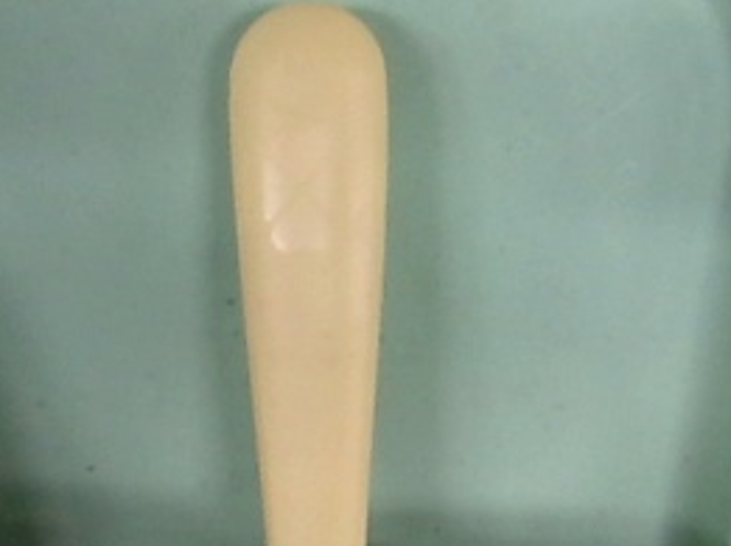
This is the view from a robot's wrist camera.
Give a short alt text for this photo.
Smooth beige handle on a pale green surface

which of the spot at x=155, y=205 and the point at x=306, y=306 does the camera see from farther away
The spot at x=155, y=205.

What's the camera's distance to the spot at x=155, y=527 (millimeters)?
170mm.

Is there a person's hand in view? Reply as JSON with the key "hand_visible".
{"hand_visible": false}

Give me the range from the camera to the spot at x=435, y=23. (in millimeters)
154mm.

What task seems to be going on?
It's unclear, but the camera may be closing in on a utensil-like object to pick it up.

